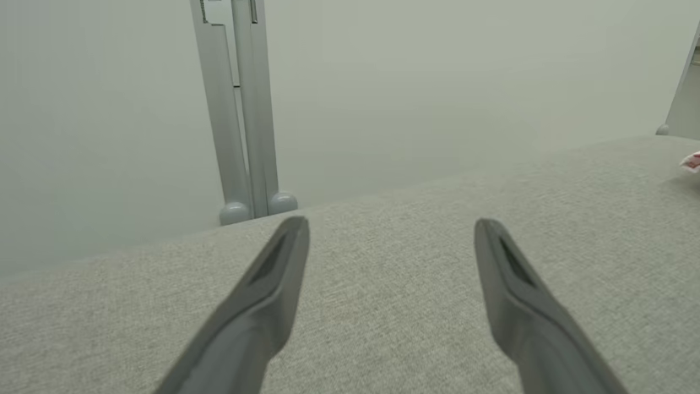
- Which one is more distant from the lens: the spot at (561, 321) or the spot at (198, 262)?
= spot at (198, 262)
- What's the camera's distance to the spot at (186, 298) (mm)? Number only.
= 201
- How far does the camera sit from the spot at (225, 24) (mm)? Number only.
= 486
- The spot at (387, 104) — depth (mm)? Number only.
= 622
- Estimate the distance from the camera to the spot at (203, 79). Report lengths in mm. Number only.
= 499
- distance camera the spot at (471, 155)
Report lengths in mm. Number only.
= 741
